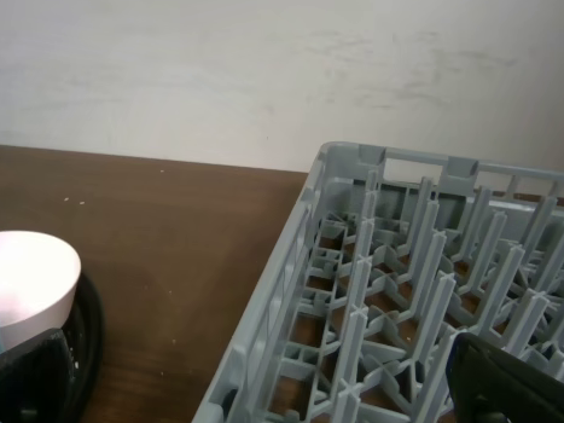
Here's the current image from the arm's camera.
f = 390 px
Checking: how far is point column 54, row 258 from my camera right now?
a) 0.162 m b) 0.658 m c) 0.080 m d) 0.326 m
d
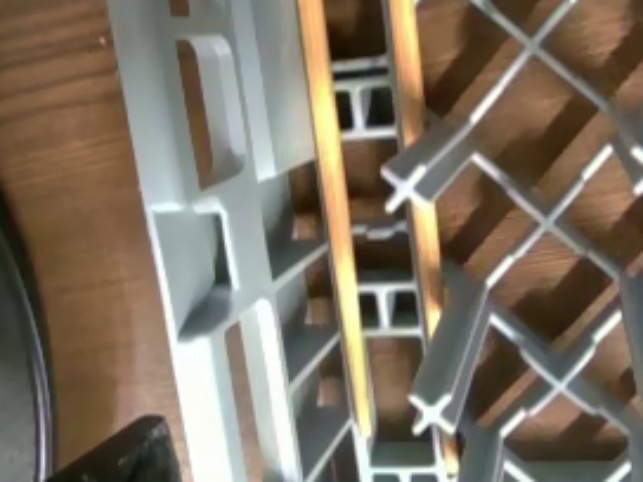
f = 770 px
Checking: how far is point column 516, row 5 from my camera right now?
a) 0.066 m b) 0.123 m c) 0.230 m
c
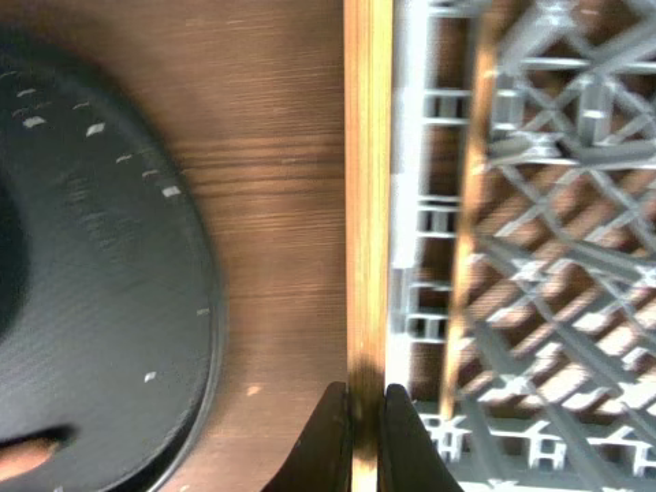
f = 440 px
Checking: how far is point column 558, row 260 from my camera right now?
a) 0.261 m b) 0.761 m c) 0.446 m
a
